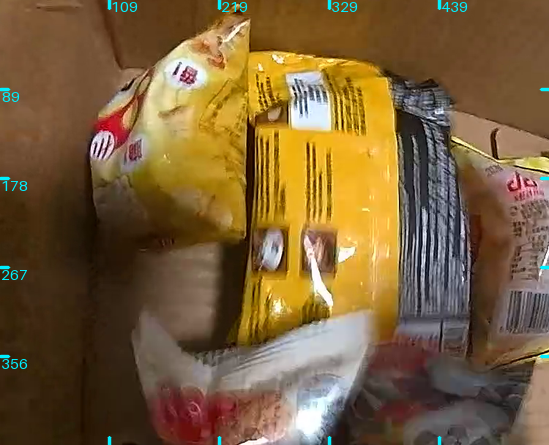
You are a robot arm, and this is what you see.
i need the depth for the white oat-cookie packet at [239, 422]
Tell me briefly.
Looks like 124 mm.
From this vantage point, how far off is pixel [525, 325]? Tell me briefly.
162 mm or so.
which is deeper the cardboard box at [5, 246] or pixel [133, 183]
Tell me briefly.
Pixel [133, 183] is farther.
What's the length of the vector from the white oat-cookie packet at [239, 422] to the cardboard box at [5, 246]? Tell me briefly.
Just about 86 mm.
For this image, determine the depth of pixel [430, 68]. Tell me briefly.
About 192 mm from the camera.
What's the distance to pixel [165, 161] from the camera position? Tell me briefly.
About 126 mm.
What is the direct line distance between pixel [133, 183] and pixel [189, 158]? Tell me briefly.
roughly 18 mm
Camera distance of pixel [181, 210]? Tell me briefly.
It's roughly 125 mm from the lens.
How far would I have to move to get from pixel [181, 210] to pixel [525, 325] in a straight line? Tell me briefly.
142 mm or so.
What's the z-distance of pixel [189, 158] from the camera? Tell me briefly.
Depth: 129 mm.
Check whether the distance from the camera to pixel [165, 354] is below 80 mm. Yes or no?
no
